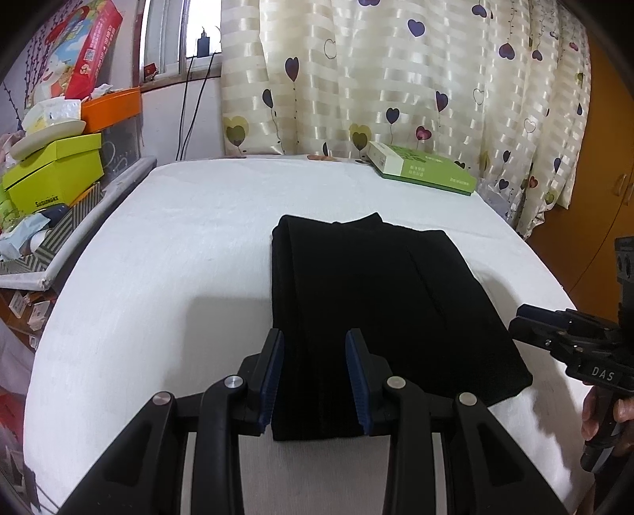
1. Less than 0.093 m from the camera: is that where the point at (419, 275) is? Return a boolean.
false
2. Which is at a greater distance from the camera, the point at (238, 220) or the point at (389, 342)? Use a full sentence.
When the point at (238, 220) and the point at (389, 342) are compared by camera distance, the farther is the point at (238, 220).
3. Please give distance of the point at (419, 275) from the point at (457, 338). Use a full sentence.
The segment joining the point at (419, 275) and the point at (457, 338) has a length of 0.068 m.
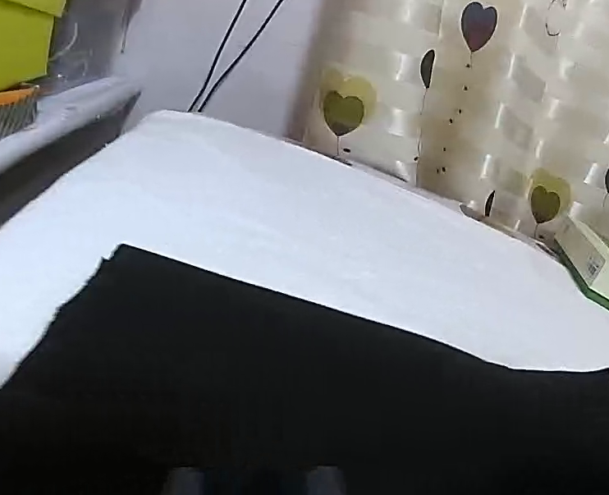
4. Less than 1.2 m from the camera: is that where the point at (555, 188) is? Return a boolean.
true
5. Which is at a greater distance from the camera, the point at (430, 144) or the point at (573, 276)? Use a full sentence.
When the point at (430, 144) and the point at (573, 276) are compared by camera distance, the farther is the point at (430, 144).
6. Please give distance of the point at (555, 188) from the point at (573, 276). Use a full sentence.
The segment joining the point at (555, 188) and the point at (573, 276) has a length of 0.161 m.
